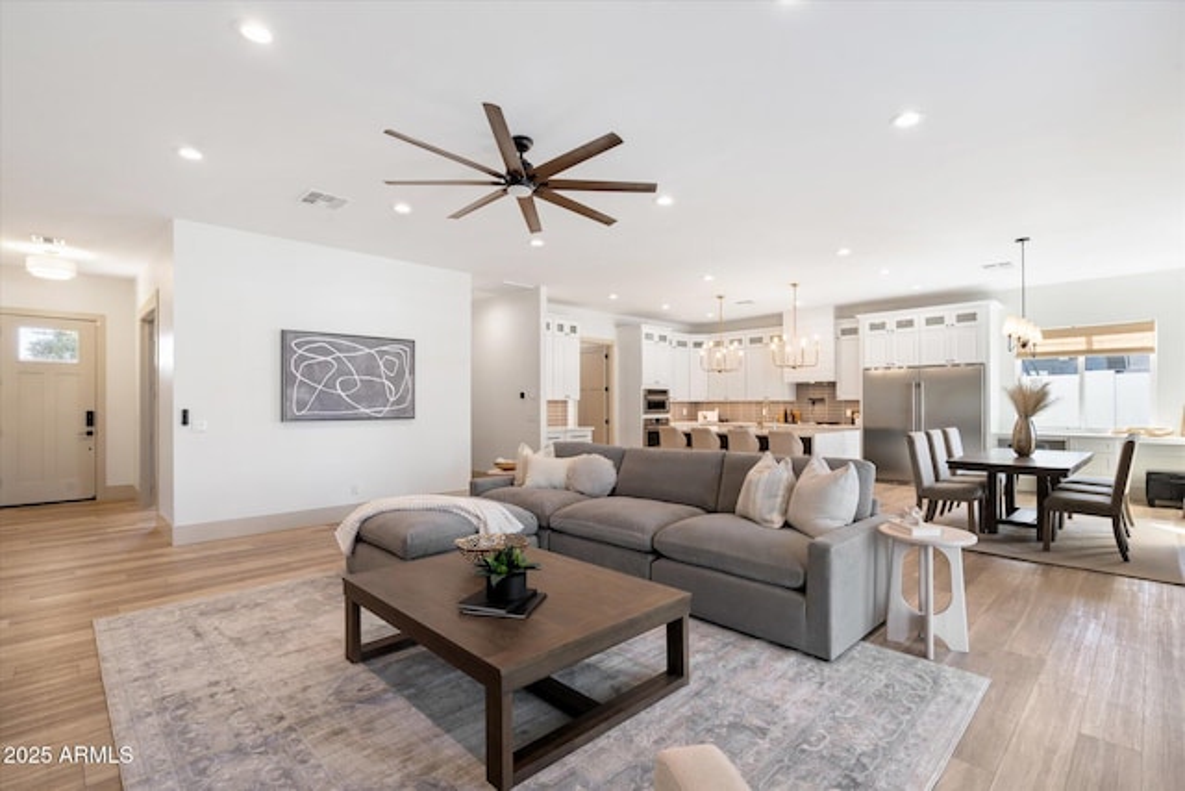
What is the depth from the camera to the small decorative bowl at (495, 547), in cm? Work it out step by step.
Opposite edges: (455, 545), (528, 545)
Actual span across the line of sight ≈ 33.9 cm
Span in the image = 528 − 455 = 73 px
Focal length ≈ 560 px
Depth = focal length × actual span ÷ span in the image = 560 × 33.9 ÷ 73 = 260.1 cm
